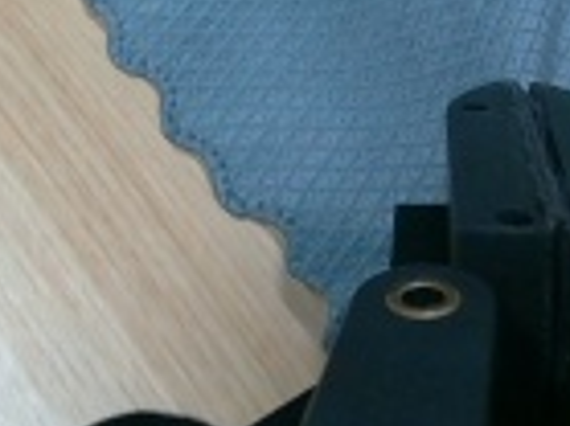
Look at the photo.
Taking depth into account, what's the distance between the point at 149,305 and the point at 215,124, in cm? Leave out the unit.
2.6

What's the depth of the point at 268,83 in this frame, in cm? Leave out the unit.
12.8

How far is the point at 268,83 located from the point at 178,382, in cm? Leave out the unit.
4.2

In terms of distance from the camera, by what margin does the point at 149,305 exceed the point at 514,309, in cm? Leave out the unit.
4.1

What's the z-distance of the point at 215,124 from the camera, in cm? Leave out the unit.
12.6

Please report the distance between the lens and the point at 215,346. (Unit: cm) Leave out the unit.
11.4

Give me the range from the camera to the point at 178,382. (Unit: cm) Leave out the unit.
11.3

